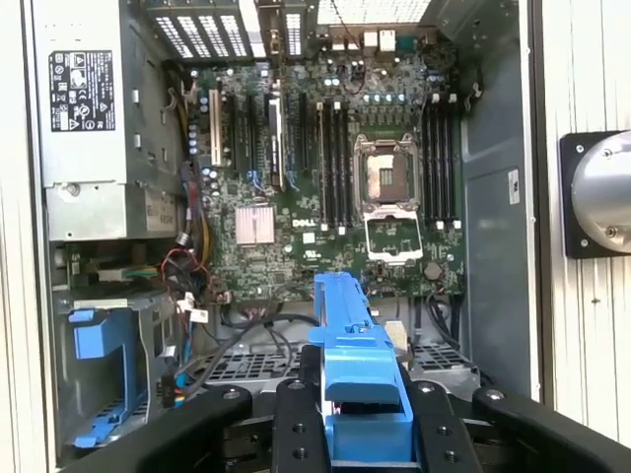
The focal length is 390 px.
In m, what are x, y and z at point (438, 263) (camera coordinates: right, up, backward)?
(0.152, -0.026, -0.480)

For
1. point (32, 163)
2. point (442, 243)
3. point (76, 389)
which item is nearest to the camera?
point (32, 163)

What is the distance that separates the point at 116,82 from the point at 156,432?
30.9 centimetres

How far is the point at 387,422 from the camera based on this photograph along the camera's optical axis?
98 millimetres

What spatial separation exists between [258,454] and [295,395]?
0.018m

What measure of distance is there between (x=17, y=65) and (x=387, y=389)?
0.374 meters

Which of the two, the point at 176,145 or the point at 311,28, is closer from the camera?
the point at 311,28

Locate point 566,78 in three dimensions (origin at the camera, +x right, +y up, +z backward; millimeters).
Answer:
(326, 213, -501)

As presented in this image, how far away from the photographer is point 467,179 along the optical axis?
467 millimetres

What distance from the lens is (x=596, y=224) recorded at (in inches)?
18.94

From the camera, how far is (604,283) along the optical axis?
51.4cm

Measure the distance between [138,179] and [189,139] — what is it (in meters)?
0.138

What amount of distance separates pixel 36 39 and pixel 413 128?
1.244 ft

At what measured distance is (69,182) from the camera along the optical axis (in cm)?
31.4

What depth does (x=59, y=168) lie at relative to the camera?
0.313 metres

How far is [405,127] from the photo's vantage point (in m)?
0.471

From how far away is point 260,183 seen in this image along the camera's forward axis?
0.467 metres

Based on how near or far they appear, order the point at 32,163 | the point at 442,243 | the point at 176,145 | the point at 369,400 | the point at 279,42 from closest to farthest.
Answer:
the point at 369,400 → the point at 32,163 → the point at 279,42 → the point at 176,145 → the point at 442,243

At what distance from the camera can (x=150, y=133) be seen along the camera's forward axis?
370mm

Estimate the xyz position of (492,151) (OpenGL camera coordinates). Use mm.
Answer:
(185, 95, -405)

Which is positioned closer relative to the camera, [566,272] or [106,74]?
[106,74]

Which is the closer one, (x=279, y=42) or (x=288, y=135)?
(x=279, y=42)

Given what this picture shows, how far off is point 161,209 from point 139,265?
7.4 cm
